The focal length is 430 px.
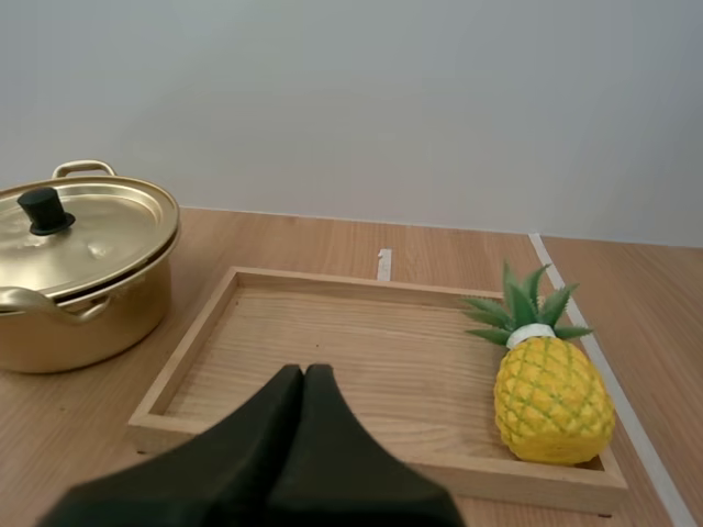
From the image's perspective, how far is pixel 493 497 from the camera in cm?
22.5

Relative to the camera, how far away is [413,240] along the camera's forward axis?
45.9cm

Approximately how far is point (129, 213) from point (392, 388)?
23.9 centimetres

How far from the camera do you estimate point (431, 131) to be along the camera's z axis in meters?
0.428

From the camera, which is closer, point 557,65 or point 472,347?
point 472,347

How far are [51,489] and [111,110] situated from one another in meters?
0.379

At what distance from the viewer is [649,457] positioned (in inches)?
9.88

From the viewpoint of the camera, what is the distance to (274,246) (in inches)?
17.32

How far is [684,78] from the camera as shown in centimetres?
38.0

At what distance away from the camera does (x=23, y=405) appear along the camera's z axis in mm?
265

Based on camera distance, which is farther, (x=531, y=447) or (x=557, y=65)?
(x=557, y=65)

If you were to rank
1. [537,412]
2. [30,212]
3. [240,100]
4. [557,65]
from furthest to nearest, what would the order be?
[240,100]
[557,65]
[30,212]
[537,412]

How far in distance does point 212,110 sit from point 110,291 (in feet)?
0.831

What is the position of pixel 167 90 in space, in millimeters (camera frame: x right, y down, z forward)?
(-191, -181, 432)

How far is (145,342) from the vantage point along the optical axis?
0.316 meters

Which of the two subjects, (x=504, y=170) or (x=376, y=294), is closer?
(x=376, y=294)

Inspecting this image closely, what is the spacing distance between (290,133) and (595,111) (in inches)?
11.82

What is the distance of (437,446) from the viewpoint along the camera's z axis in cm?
24.4

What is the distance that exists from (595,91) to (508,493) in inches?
14.20

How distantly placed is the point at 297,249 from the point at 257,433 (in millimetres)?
368

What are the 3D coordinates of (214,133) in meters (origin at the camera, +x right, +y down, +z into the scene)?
(-0.149, -0.144, 0.454)

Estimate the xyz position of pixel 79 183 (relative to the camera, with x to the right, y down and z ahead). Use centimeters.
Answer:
(-23.1, -7.1, 35.4)

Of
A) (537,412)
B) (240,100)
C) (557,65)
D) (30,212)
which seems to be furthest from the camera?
(240,100)
